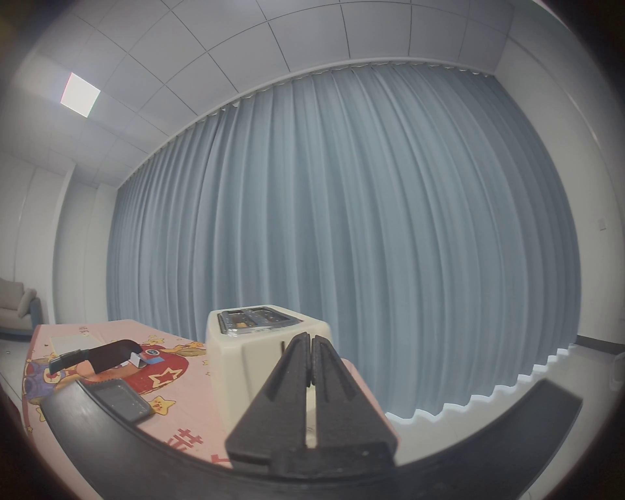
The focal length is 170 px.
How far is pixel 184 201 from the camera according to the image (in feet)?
4.121

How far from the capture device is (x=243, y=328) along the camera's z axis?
0.547 ft

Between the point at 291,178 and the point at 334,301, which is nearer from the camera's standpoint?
the point at 334,301

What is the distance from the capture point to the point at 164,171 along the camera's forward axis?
1.509 meters

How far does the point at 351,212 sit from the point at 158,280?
6.004ft

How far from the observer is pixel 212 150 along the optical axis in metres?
1.270

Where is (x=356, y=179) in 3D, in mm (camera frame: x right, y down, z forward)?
(266, -417, 937)

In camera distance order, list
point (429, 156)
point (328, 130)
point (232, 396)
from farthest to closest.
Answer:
point (328, 130) → point (429, 156) → point (232, 396)

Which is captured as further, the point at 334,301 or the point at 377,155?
the point at 377,155

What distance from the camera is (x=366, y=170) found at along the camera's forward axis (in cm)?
94.1

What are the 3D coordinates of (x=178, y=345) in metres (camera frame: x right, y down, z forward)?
(-0.439, 0.315, 0.420)

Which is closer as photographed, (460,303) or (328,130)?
(460,303)

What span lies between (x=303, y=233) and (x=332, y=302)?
16.27 inches

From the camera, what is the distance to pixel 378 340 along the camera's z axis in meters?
0.785

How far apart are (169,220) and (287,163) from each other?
1277 mm

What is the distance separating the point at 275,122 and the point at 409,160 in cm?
108.9

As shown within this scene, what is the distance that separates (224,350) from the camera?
0.380 feet

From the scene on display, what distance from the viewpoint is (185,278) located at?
1.137m

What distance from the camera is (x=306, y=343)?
0.080 meters

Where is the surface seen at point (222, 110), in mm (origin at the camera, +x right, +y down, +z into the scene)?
(-1009, -1572, 1422)

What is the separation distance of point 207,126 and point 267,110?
79.2 cm

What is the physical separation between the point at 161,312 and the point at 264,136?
1836mm

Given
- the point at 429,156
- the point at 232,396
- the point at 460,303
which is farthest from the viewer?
the point at 429,156
